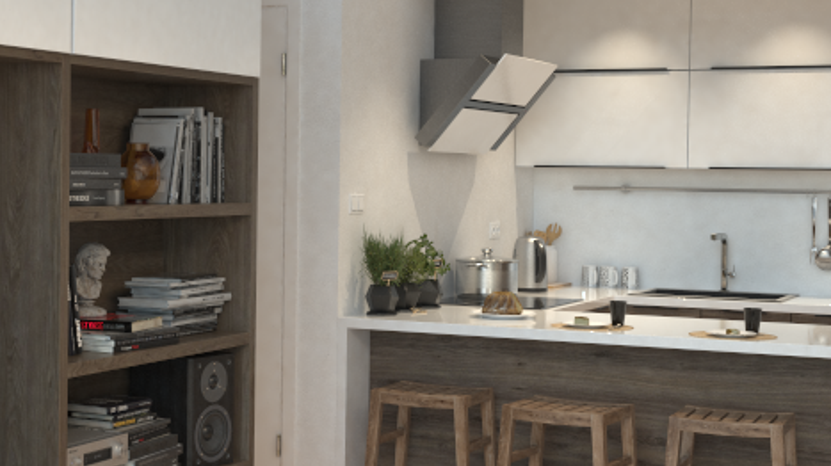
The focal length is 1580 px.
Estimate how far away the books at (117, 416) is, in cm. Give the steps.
Edges: (69, 420), (153, 411)
True size ≈ 24.0 cm
Size in pixels = √((153 - 69)² + (420 - 411)²) = 84 px
Depth = focal length · true size / size in pixels = 1580 · 24.0 / 84 = 451.4 cm
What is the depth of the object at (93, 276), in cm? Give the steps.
Edges: (93, 243), (88, 317)
True size ≈ 21.0 cm
Size in pixels = √((93 - 88)² + (317 - 243)²) = 74 px
Depth = focal length · true size / size in pixels = 1580 · 21.0 / 74 = 448.4 cm
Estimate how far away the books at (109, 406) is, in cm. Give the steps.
Edges: (67, 407), (151, 407)
True size ≈ 23.8 cm
Size in pixels = 151 - 67 = 84 px
Depth = focal length · true size / size in pixels = 1580 · 23.8 / 84 = 447.7 cm
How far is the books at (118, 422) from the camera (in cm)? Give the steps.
Edges: (67, 422), (157, 418)
True size ≈ 25.6 cm
Size in pixels = √((157 - 67)² + (422 - 418)²) = 90 px
Depth = focal length · true size / size in pixels = 1580 · 25.6 / 90 = 449.4 cm
